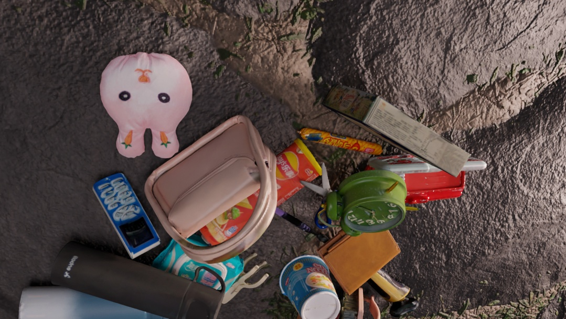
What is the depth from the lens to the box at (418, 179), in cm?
85.3
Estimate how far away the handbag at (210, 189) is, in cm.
67.4
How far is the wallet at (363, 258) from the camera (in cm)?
87.6
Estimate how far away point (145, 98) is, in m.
0.66
